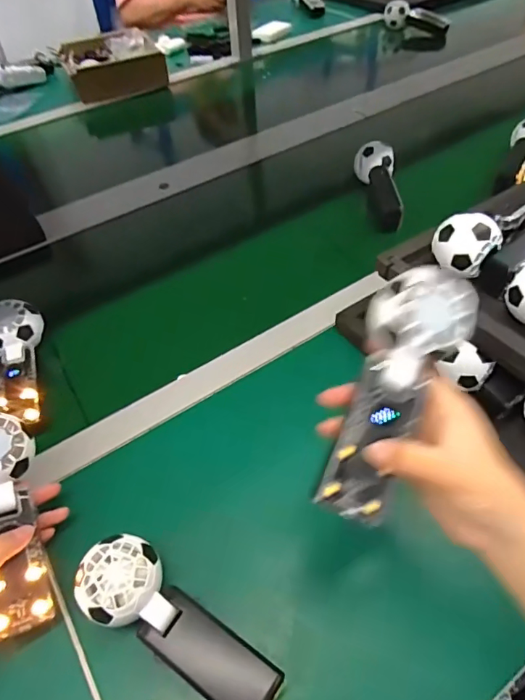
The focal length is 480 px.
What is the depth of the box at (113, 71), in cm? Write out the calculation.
Opposite edges: (69, 78), (163, 54)
True span ≈ 22.5 cm
Apparent span = √((163 − 69)² + (78 − 54)²) = 97 px
Distance from the camera = focal length × true span / apparent span = 480 × 22.5 / 97 = 111.3 cm
